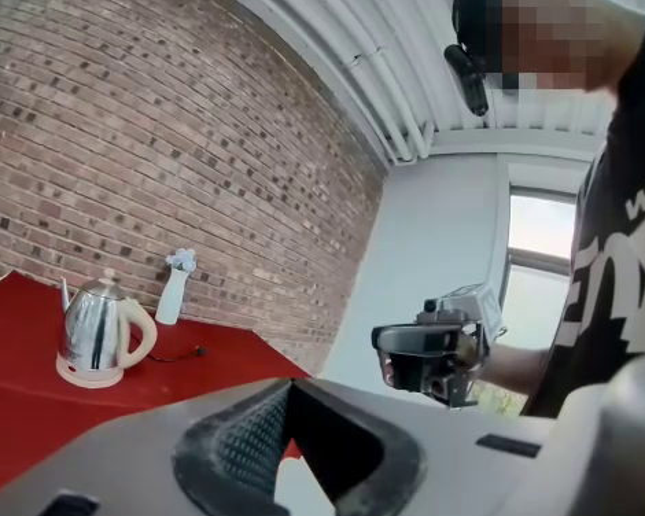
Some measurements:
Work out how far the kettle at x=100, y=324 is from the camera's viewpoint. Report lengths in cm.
About 24.8 cm.
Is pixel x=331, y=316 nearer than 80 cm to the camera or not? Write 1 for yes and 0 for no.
0
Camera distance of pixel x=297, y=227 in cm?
About 132.5 cm.
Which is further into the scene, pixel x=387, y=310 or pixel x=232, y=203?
Pixel x=387, y=310.
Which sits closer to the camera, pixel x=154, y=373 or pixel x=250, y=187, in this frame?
Pixel x=154, y=373.
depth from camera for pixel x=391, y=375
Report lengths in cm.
About 23.8 cm.
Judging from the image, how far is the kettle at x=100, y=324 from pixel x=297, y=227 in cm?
About 115.5 cm.
